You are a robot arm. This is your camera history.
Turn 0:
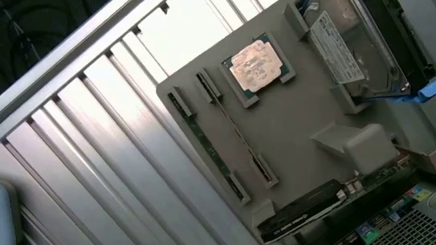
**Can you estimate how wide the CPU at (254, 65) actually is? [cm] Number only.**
5.0

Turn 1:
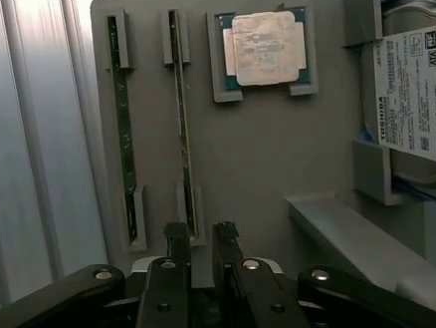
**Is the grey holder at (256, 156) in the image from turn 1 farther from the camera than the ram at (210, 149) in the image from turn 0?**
no

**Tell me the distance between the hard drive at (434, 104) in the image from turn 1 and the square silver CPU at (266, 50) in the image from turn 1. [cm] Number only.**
9.3

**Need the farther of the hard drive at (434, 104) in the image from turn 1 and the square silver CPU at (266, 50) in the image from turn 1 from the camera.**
square silver CPU

